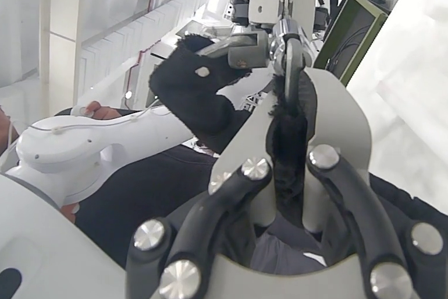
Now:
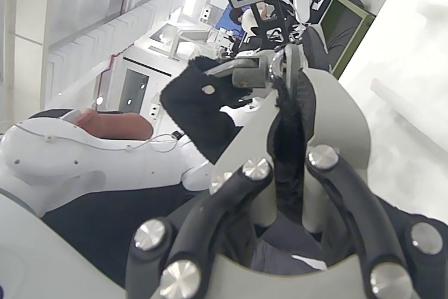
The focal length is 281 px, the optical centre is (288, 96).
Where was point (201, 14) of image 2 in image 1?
[224, 11]
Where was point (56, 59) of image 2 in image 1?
[88, 55]
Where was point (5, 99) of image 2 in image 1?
[41, 92]
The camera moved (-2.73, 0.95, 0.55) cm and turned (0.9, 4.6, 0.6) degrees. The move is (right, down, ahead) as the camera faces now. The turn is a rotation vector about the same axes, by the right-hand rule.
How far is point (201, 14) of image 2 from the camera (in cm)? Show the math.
Same point in image 1: (224, 11)
Lens distortion: small
Corrected for the turn = (224, 11) rotated by (-0.9, -4.6, -0.6) degrees = (199, 15)
Disparity in x = 199 - 201 = -2 px, too small to triangulate
Estimated depth ≈ 593.0 cm
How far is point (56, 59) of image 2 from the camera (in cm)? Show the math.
Same point in image 1: (88, 55)
Lens distortion: too large to triangulate
Estimated depth ≈ 396.1 cm
